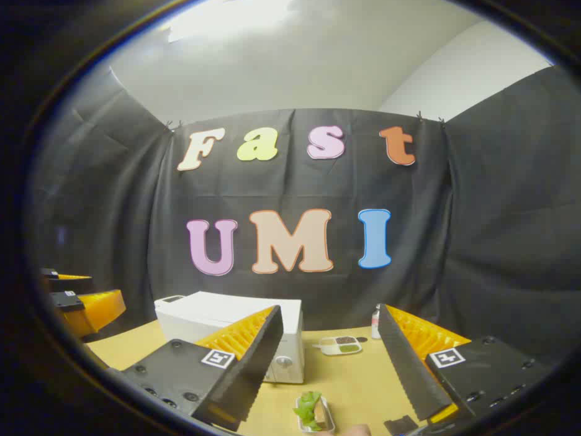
the point at 258,153 or the point at 495,221 in front: the point at 495,221
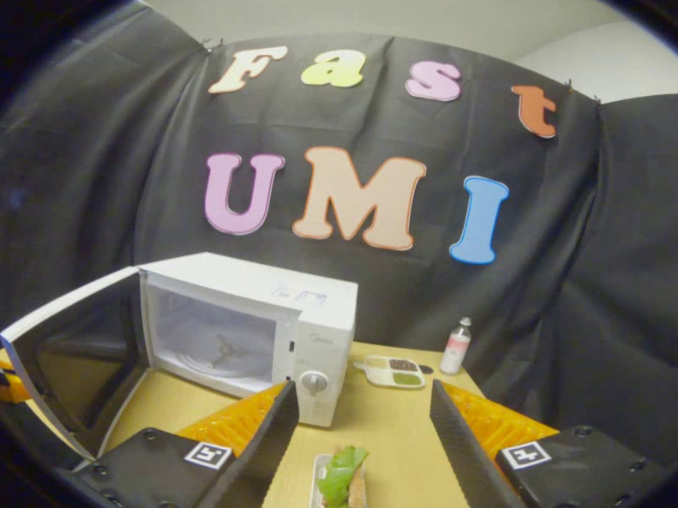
the point at 383,447 or the point at 371,280 in front: the point at 383,447
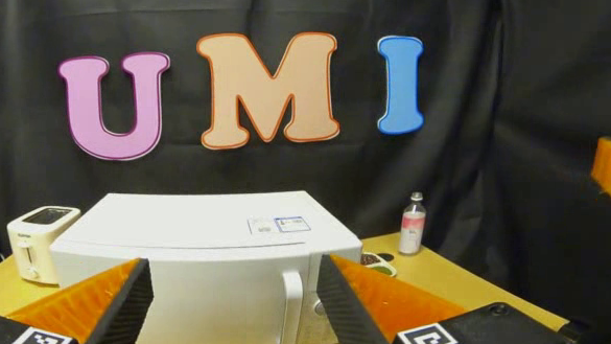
the point at 460,167 or the point at 267,18 in front: the point at 267,18
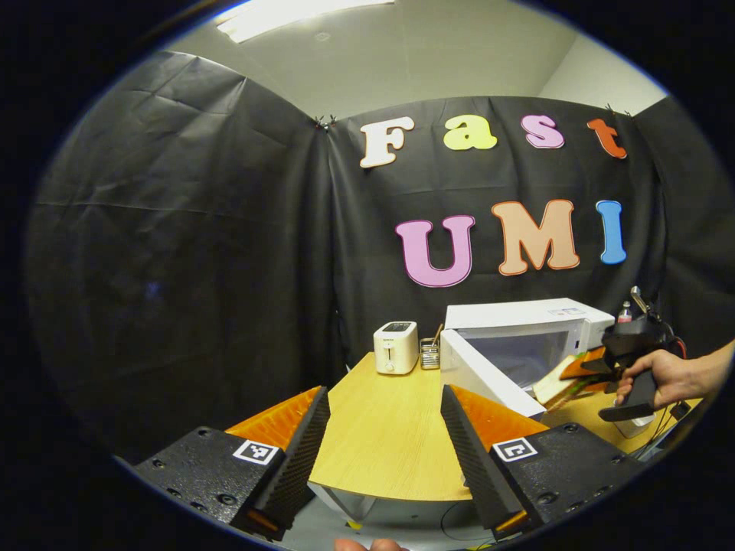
the point at 436,435 or the point at 432,203 in front: the point at 436,435
